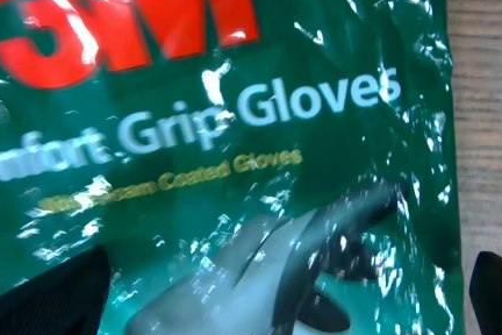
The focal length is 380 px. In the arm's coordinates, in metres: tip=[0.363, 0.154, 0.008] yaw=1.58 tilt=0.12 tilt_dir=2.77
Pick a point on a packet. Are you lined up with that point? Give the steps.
Packet: at (186, 72)
Going straight down, the gripper lands at: (289, 255)
Gap right in the picture ≈ -0.024 m
Gap up in the picture ≈ 0.047 m
Picture right, in the arm's axes = (cos(yaw), sin(yaw)) = (cos(1.58), sin(1.58)) = (-0.009, 1.000)
Picture up, in the arm's axes = (-sin(yaw), cos(yaw)) = (-1.000, -0.009)
Move = gap right × picture right + gap up × picture up = -0.024 × (-0.009, 1.000) + 0.047 × (-1.000, -0.009) = (-0.047, -0.024) m
Goal = tip + move = (0.363, 0.154) + (-0.047, -0.024) = (0.316, 0.130) m
Distance to move = √((-0.047)² + (-0.024)²) = 0.053 m
Lined up (within 0.02 m)? 0.053 ≥ 0.02, so no
